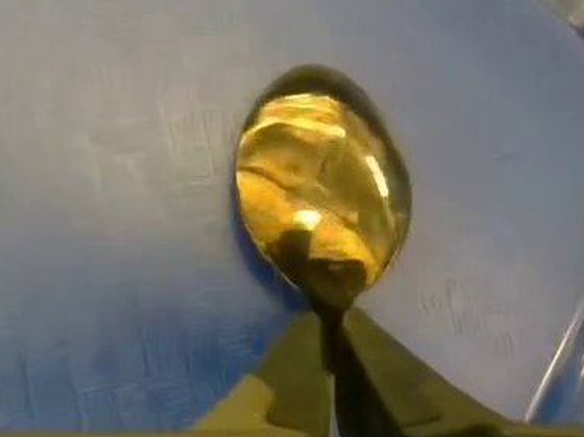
which farther point (x=544, y=375) or point (x=295, y=349) = point (x=544, y=375)
farther from lens, point (x=547, y=50) or the spoon @ (x=321, y=196) = point (x=547, y=50)
point (x=385, y=188) z-depth = 119 mm
depth of point (x=371, y=134) = 121 mm
true distance the spoon @ (x=321, y=196) to point (x=35, y=300) = 64 mm
lens-to-point (x=119, y=356) distance = 103 mm
measured distance point (x=547, y=50) to point (x=119, y=356) = 129 mm
point (x=35, y=300) depth (from camera) = 101 mm
